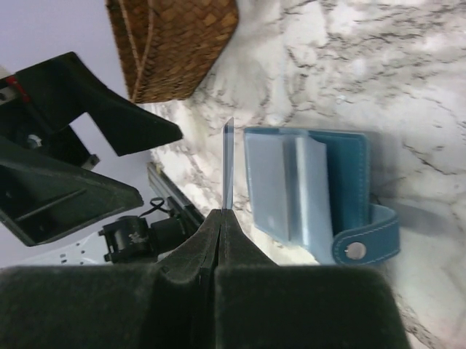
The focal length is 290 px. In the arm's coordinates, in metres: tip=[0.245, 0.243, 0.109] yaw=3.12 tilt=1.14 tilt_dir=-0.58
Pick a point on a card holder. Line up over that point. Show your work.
Card holder: pixel (308, 176)
Where the gripper would land: (339, 183)
Error right in the picture ≈ -0.030 m
Error up in the picture ≈ -0.006 m, after correcting for the viewing angle (in raw pixels, the point is above the landing spot)
Picture right, in the arm's axes = (cos(yaw), sin(yaw)) = (cos(3.12), sin(3.12)) = (-1.000, 0.022)
Picture up, in the arm's axes = (-sin(yaw), cos(yaw)) = (-0.022, -1.000)
Move = error right · picture right + error up · picture up = -0.030 · (-1.000, 0.022) + (-0.006) · (-0.022, -1.000) = (0.030, 0.005) m
Goal = tip + move = (0.245, 0.243) + (0.030, 0.005) = (0.275, 0.248) m
Distance to move = √(0.030² + 0.005²) = 0.030 m
Lined up before the move (within 0.02 m)? 0.030 ≥ 0.02, so no
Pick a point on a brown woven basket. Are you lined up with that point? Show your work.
Brown woven basket: pixel (170, 40)
Where the gripper would land: (339, 183)
Error right in the picture ≈ -0.158 m
Error up in the picture ≈ 0.095 m
Picture right, in the arm's axes = (cos(yaw), sin(yaw)) = (cos(3.12), sin(3.12)) = (-1.000, 0.022)
Picture up, in the arm's axes = (-sin(yaw), cos(yaw)) = (-0.022, -1.000)
Move = error right · picture right + error up · picture up = -0.158 · (-1.000, 0.022) + 0.095 · (-0.022, -1.000) = (0.156, -0.098) m
Goal = tip + move = (0.245, 0.243) + (0.156, -0.098) = (0.401, 0.145) m
Distance to move = √(0.156² + (-0.098)²) = 0.184 m
Lined up (within 0.02 m)? 0.184 ≥ 0.02, so no
